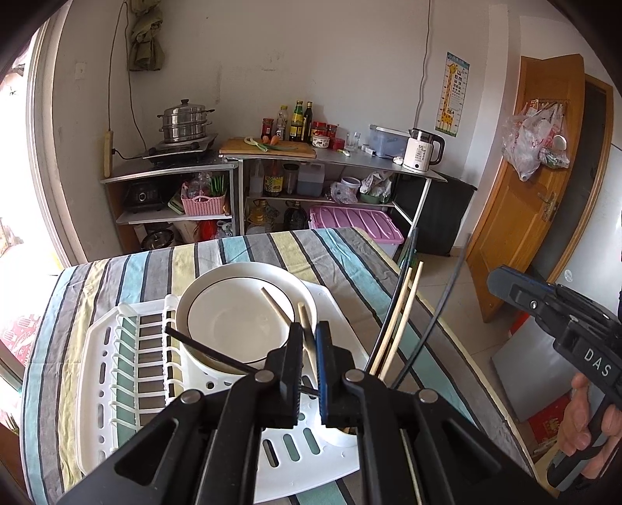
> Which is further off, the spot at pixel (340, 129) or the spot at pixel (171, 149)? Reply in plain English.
That would be the spot at pixel (340, 129).
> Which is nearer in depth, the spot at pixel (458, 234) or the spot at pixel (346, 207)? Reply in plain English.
The spot at pixel (346, 207) is closest.
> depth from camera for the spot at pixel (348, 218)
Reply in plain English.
Looks like 1277 mm.
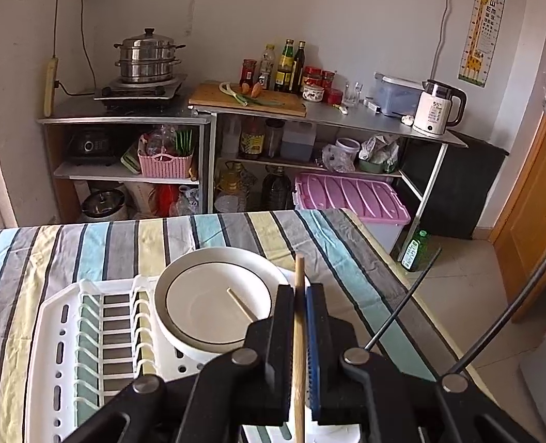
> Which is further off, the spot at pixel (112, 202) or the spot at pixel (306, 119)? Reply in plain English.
That would be the spot at pixel (112, 202).
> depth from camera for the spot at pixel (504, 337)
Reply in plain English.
Looks like 1087 mm.
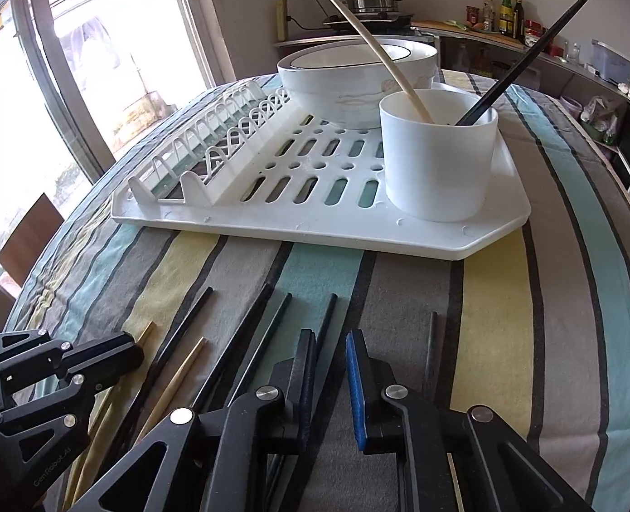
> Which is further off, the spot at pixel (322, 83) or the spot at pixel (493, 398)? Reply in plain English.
That would be the spot at pixel (322, 83).
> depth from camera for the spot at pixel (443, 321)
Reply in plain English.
Looks like 113 mm.
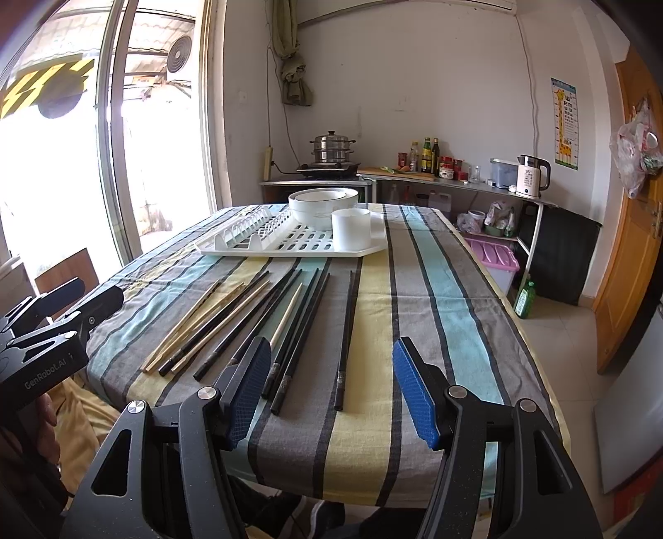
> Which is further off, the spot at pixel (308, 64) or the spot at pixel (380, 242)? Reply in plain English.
That would be the spot at pixel (308, 64).
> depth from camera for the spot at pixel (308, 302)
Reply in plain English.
Looks like 288 mm.
